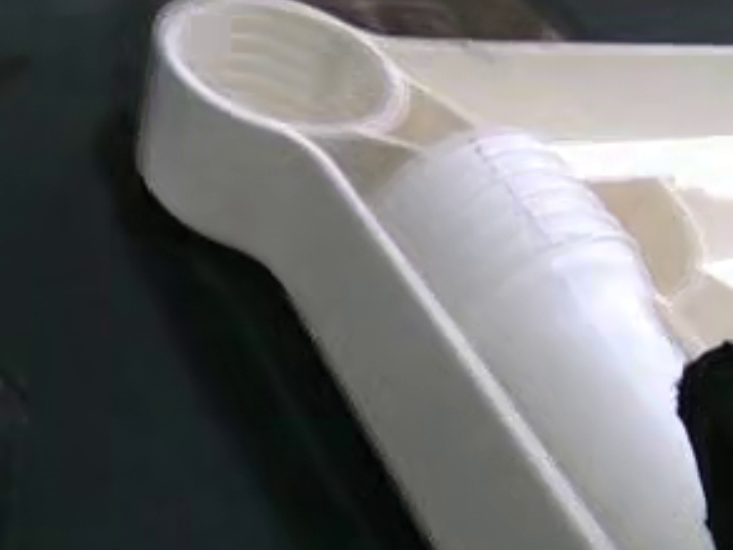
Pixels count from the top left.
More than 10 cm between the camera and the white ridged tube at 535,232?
Yes.
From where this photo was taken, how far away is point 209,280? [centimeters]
Approx. 24.2 cm.
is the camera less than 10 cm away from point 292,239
No.
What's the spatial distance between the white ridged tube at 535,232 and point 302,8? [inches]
Approx. 4.3 in.
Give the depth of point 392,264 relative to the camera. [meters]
Approx. 0.197 m.
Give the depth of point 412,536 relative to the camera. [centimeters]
Approx. 19.8 cm.
